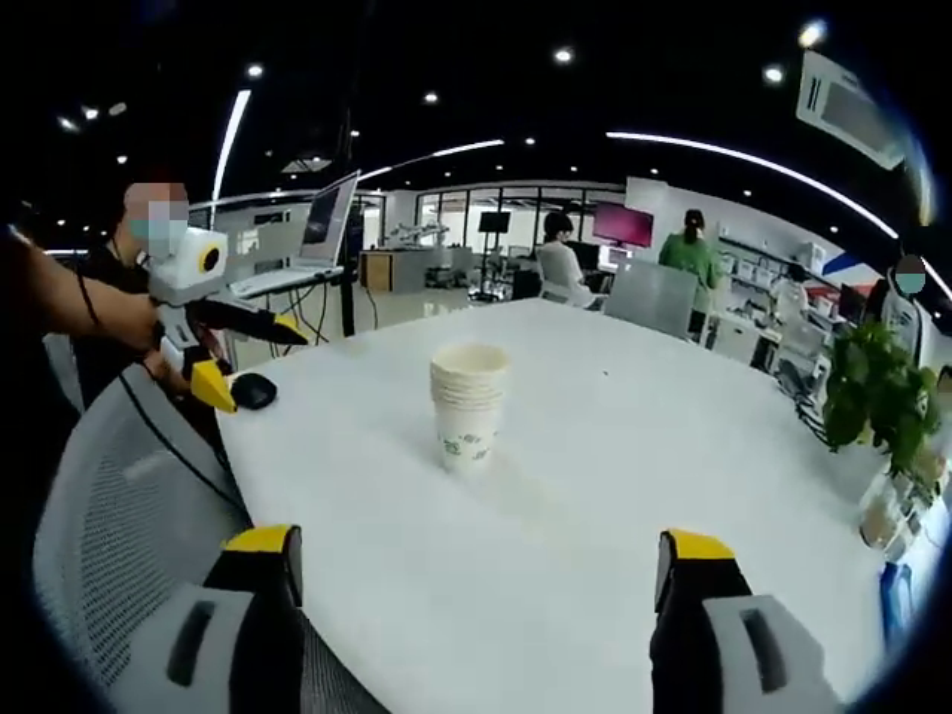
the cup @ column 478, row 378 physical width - 6 centimeters
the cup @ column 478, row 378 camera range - 26 centimeters
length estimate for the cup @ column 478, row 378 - 13 centimeters
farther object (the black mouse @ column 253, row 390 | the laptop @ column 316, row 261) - the laptop
